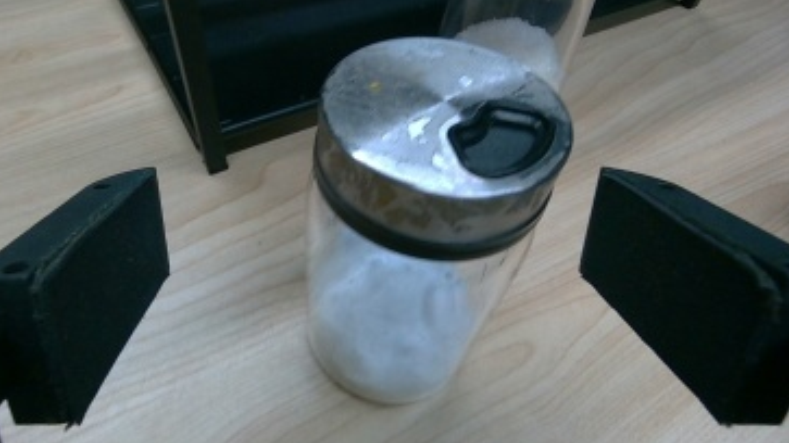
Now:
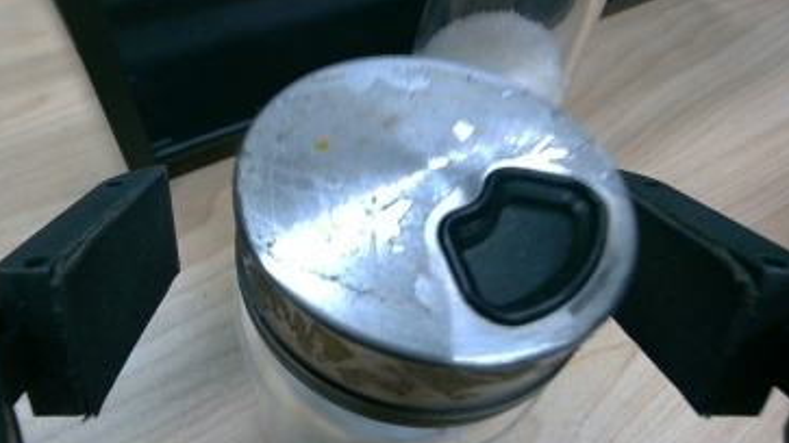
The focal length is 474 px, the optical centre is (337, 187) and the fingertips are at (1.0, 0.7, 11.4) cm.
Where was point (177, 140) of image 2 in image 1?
[235, 120]
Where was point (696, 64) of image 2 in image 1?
[690, 69]
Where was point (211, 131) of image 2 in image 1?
[266, 113]
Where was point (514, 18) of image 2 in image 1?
[519, 24]
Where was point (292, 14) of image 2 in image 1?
[329, 21]
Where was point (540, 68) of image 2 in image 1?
[541, 64]
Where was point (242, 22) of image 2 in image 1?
[288, 27]
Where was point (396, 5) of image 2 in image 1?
[420, 14]
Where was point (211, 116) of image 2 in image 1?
[265, 101]
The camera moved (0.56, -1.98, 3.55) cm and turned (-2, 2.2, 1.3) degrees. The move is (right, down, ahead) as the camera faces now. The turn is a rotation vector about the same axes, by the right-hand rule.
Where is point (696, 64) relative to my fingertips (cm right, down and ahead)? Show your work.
Match in image 1: (690, 69)
Lens distortion: small
Without the rotation = (690, 69) rotated by (2, -2.2, -1.3) degrees = (663, 47)
Parallax in x = 663 - 696 = -33 px
Pixels from centre = 663 - 337 = 326 px
Depth = (focal length * move right - pixels from centre * move ahead) / parallax = (474 * 0.56 - 326 * 3.55) / (-33) = (265.44 - 1157.3) / (-33) = -891.86 / (-33) = 27.0 cm
Right of the camera ≈ 20.7 cm
Down from the camera ≈ -7.1 cm
From the fingertips = (right, down, depth) - fingertips = (20.7, -7.1, 27.0) - (1.0, 0.7, 11.4) = (19.7, -7.8, 15.6) cm
If I closed now, would that point be between the fingertips? no
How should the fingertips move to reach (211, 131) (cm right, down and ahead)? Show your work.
Match in image 1: (266, 113)
Lens distortion: small
Without the rotation = (266, 113) rotated by (2, -2.2, -1.3) degrees = (245, 97)
Parallax in x = 245 - 211 = 34 px
Pixels from centre = 245 - 337 = -92 px
Depth = (focal length * move right - pixels from centre * move ahead) / parallax = (474 * 0.56 - (-92) * 3.55) / 34 = (265.44 - (-326.6)) / 34 = 592.04 / 34 = 17.4 cm
Right of the camera = (x - centre x) * depth / focal length = (211 - 337) * 17.4 / 474 = -4.6 cm
Down from the camera = (y - centre y) * depth / focal length = (131 - 187) * 17.4 / 474 = -2.1 cm
From the fingertips = (right, down, depth) - fingertips = (-4.6, -2.1, 17.4) - (1.0, 0.7, 11.4) = (-5.6, -2.8, 6.0) cm
If I closed now, would that point be between the fingertips? no
